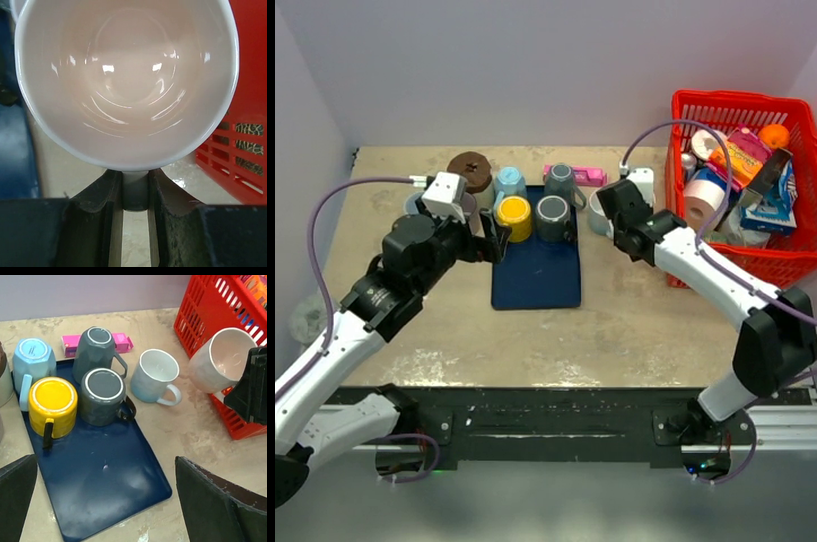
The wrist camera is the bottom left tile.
> Looking at the image, how far left or right of the fingertips is the light blue mug at pixel [33, 357]?
[a] 0.134 m right
[b] 0.134 m left
b
> Estimate the camera's range to the dark grey mug at pixel [102, 390].
[a] 0.714 m
[b] 0.427 m
b
> Which side of the fingers is the yellow mug at pixel [51, 399] on, and how far over?
[a] 0.103 m left
[b] 0.103 m right
a
> the navy tray at pixel [102, 487] less than 0.19 m from the end effector fingertips
[a] No
[b] Yes
a
> For alignment with the pink box at pixel [71, 345], would you move the gripper left or right?
[a] right
[b] left
b
